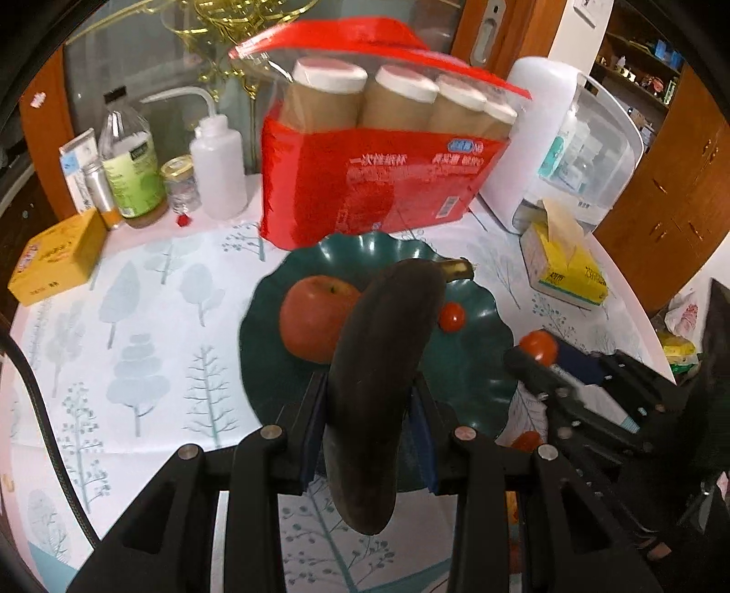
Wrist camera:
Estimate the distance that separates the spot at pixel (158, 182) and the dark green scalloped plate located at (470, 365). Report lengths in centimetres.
42.4
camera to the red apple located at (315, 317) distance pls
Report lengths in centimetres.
18.8
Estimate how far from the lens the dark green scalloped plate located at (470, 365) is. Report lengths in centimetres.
24.5
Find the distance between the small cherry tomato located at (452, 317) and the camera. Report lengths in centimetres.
24.9
